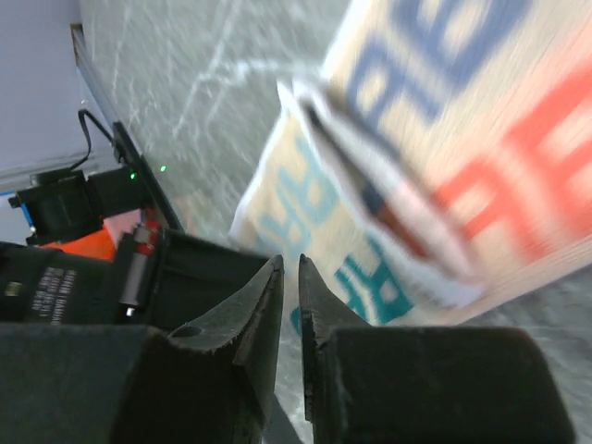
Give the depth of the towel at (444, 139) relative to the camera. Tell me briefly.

0.140 m or so.

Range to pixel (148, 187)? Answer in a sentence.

It's roughly 0.484 m from the lens.

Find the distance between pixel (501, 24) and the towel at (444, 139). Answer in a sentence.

It comes to 0.041 m.

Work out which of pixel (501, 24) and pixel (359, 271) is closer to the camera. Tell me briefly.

Going with pixel (501, 24).

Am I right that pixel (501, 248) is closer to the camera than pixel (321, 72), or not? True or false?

True

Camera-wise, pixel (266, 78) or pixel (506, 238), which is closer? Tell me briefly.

Pixel (506, 238), it seems.

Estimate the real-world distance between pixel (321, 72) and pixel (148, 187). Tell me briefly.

About 0.373 m, straight-line.

